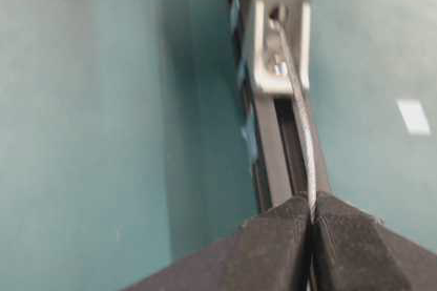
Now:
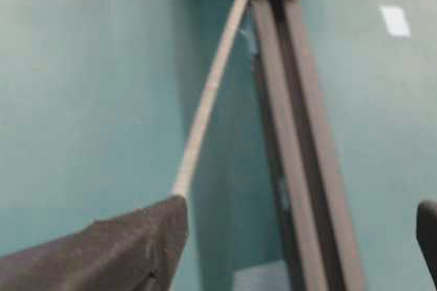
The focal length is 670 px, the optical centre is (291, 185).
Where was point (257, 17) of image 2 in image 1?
[260, 117]
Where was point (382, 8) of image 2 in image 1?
[400, 104]
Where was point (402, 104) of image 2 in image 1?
[423, 209]
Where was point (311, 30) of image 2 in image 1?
[322, 128]
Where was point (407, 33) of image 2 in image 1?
[427, 130]
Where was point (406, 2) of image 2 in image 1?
[425, 96]
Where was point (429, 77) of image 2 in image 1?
out of view
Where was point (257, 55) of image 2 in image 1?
[258, 157]
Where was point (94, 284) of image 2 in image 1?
on the gripper
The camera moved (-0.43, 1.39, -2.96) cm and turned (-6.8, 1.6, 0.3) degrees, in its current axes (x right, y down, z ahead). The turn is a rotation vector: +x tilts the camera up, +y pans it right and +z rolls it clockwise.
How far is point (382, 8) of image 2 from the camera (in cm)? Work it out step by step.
Same point in image 1: (400, 104)
Lens distortion: small
Corrected for the turn = (400, 104) rotated by (6.8, -1.6, -0.3) degrees = (382, 22)
Shift in y = 22 - 8 = 14 px
Pixels from centre = 22 - 185 = -163 px
Depth = (focal length * move down - pixels from centre * move ahead) / shift = (670 * 1.39 - (-163) * (-2.96)) / 14 = (931.3 - 482.48) / 14 = 448.82 / 14 = 32.1 cm
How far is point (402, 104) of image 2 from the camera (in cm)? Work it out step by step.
Same point in image 1: (423, 209)
Lens distortion: small
Corrected for the turn = (423, 209) rotated by (6.8, -1.6, -0.3) degrees = (404, 129)
Shift in y = 129 - 104 = 25 px
Pixels from centre = 129 - 185 = -56 px
Depth = (focal length * move down - pixels from centre * move ahead) / shift = (670 * 1.39 - (-56) * (-2.96)) / 25 = (931.3 - 165.76) / 25 = 765.54 / 25 = 30.6 cm
